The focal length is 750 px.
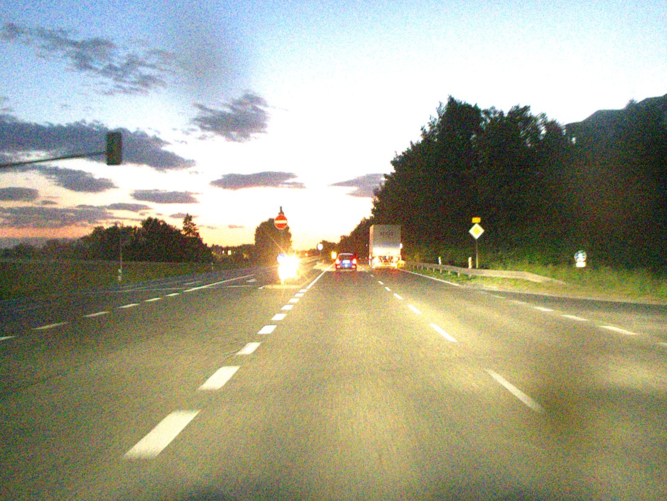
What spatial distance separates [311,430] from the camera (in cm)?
695

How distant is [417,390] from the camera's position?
9035 millimetres

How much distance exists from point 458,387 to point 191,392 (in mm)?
3221

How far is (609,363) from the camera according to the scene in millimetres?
11017

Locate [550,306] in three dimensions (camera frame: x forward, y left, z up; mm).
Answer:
(23889, -7042, -1712)

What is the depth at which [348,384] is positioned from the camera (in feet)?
31.1

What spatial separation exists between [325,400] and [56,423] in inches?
109

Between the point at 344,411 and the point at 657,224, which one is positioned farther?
the point at 657,224

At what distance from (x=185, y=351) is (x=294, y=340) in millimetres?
2279

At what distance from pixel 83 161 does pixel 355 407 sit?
84.5 ft

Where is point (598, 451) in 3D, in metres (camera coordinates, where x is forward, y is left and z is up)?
(6.11, -2.20, -1.59)

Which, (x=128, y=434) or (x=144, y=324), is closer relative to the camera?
(x=128, y=434)

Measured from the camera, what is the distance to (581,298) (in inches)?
1072

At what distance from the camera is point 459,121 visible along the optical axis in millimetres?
58381

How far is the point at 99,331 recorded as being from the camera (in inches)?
671

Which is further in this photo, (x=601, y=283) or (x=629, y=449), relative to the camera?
(x=601, y=283)

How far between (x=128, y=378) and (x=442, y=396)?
13.6 ft

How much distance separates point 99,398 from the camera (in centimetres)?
851

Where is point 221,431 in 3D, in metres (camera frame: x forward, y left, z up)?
(6.86, 1.02, -1.58)

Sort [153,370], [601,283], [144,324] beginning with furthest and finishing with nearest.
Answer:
[601,283] > [144,324] > [153,370]

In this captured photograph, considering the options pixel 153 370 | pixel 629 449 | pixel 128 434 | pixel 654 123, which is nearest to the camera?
pixel 629 449

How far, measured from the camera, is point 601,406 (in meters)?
7.96

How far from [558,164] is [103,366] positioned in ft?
98.1
